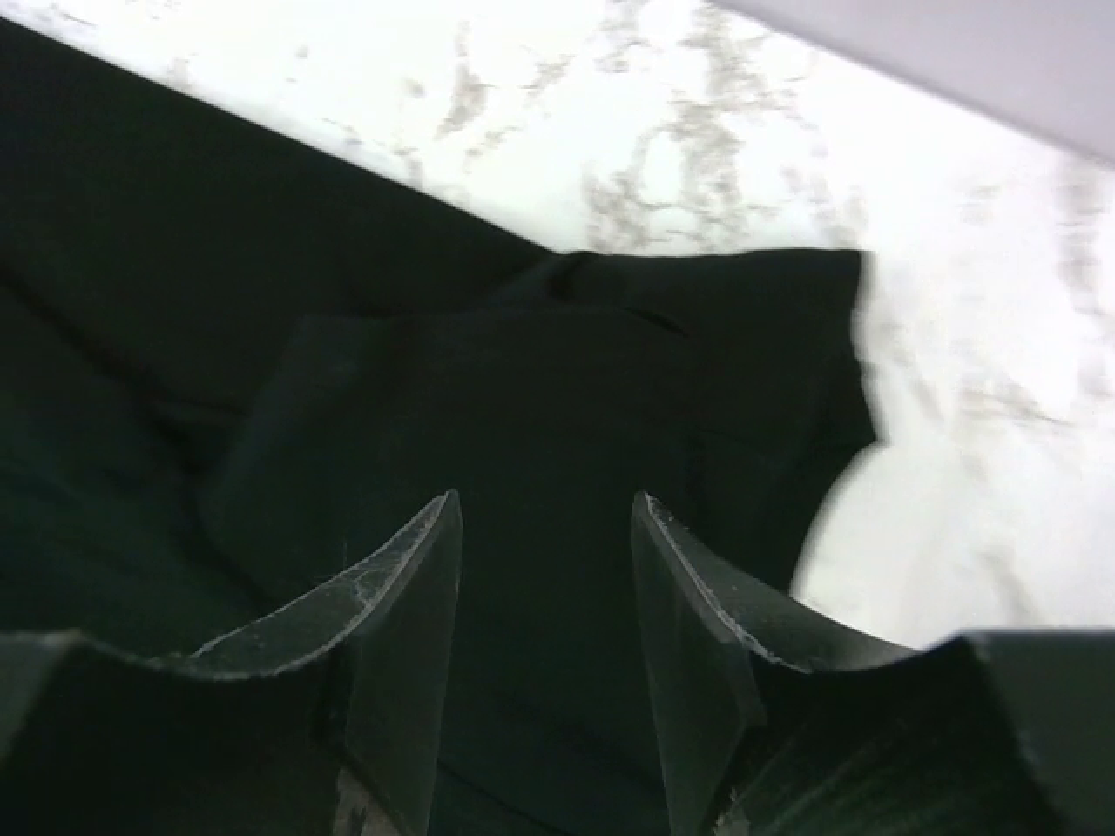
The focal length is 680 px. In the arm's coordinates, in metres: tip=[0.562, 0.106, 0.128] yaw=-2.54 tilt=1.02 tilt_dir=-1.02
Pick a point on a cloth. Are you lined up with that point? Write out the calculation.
Cloth: at (272, 347)
Where the gripper would land if lowered straight down: (529, 520)
Error right in the image ~ -0.097 m
Error up in the image ~ 0.065 m
Image right, in the arm's axes = (cos(yaw), sin(yaw)) = (cos(-2.54), sin(-2.54)) = (-0.824, -0.566)
Image up, in the arm's axes = (-sin(yaw), cos(yaw)) = (0.566, -0.824)
Move = error right * image right + error up * image up = -0.097 * (-0.824, -0.566) + 0.065 * (0.566, -0.824) = (0.117, 0.001) m
Goal = tip + move = (0.562, 0.106) + (0.117, 0.001) = (0.679, 0.107) m
Length of the move = sqrt(0.117**2 + 0.001**2) = 0.117 m
Lined up (within 0.02 m)? 0.117 >= 0.02, so no
